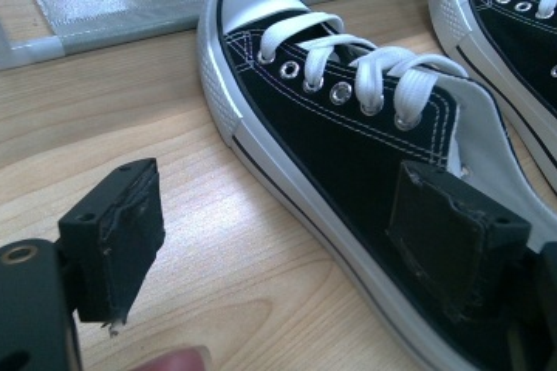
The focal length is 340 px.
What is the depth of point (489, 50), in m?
0.256
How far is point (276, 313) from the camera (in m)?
0.152
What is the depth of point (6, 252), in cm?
7.0
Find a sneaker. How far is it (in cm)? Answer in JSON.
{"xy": [333, 107], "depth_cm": 15.4}
